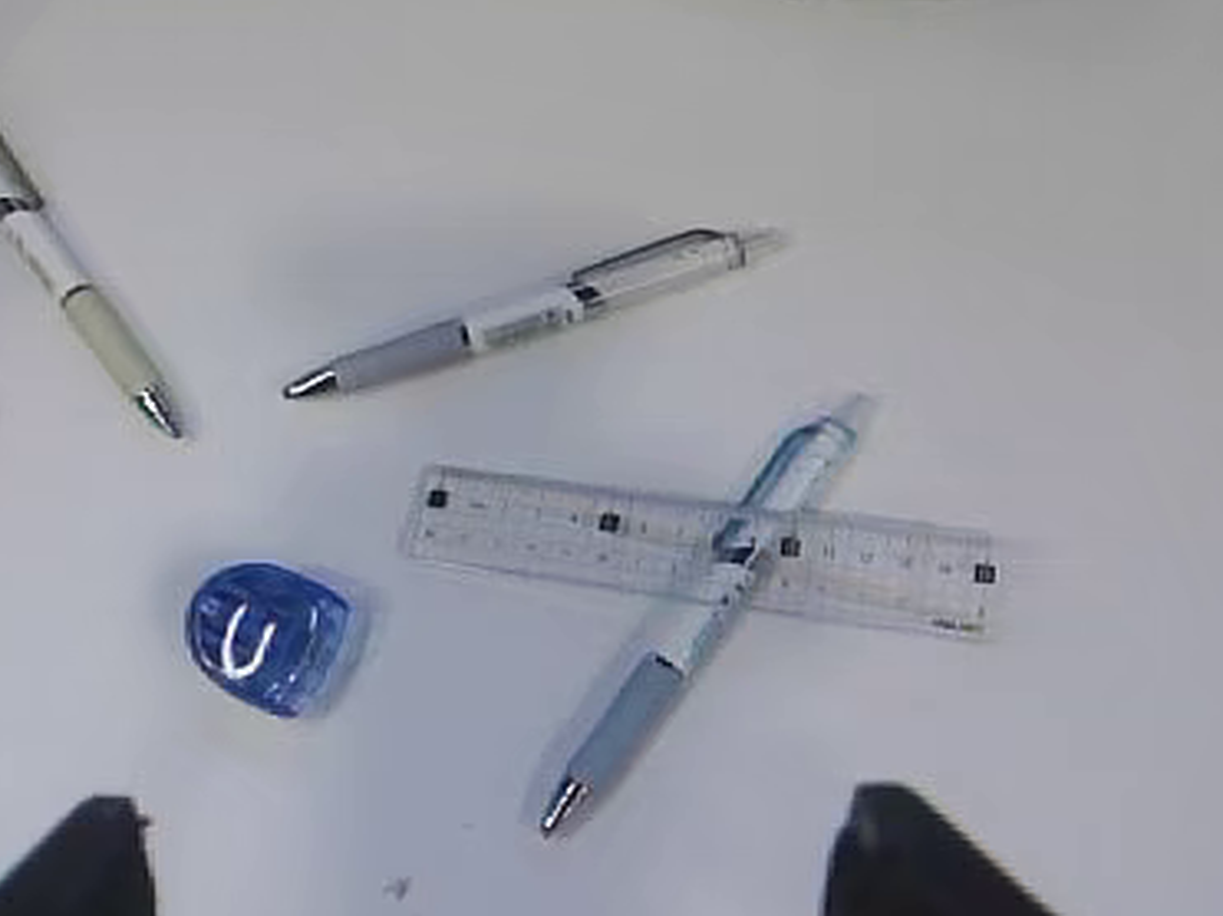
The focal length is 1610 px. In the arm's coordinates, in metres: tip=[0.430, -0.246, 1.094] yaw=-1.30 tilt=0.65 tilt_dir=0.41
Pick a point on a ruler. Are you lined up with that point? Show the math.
Ruler: pixel (835, 568)
Where the gripper would land, going straight down: (580, 844)
Error right in the image ≈ 0.070 m
Error up in the image ≈ 0.071 m
Image right, in the arm's axes = (cos(yaw), sin(yaw)) = (cos(-1.30), sin(-1.30)) = (0.267, -0.964)
Image up, in the arm's axes = (-sin(yaw), cos(yaw)) = (0.964, 0.267)
Move = error right × image right + error up × image up = 0.070 × (0.267, -0.964) + 0.071 × (0.964, 0.267) = (0.087, -0.049) m
Goal = tip + move = (0.430, -0.246) + (0.087, -0.049) = (0.517, -0.295) m
Distance to move = √(0.087² + (-0.049)²) = 0.100 m
Lined up (within 0.02 m)? 0.100 ≥ 0.02, so no
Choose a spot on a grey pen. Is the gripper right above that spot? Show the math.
Grey pen: pixel (680, 261)
Where the gripper would land, going straight down: (580, 844)
Error right in the image ≈ 0.032 m
Error up in the image ≈ 0.163 m
Image right, in the arm's axes = (cos(yaw), sin(yaw)) = (cos(-1.30), sin(-1.30)) = (0.267, -0.964)
Image up, in the arm's axes = (-sin(yaw), cos(yaw)) = (0.964, 0.267)
Move = error right × image right + error up × image up = 0.032 × (0.267, -0.964) + 0.163 × (0.964, 0.267) = (0.166, 0.013) m
Goal = tip + move = (0.430, -0.246) + (0.166, 0.013) = (0.596, -0.233) m
Distance to move = √(0.166² + 0.013²) = 0.167 m
Lined up (within 0.02 m)? 0.167 ≥ 0.02, so no
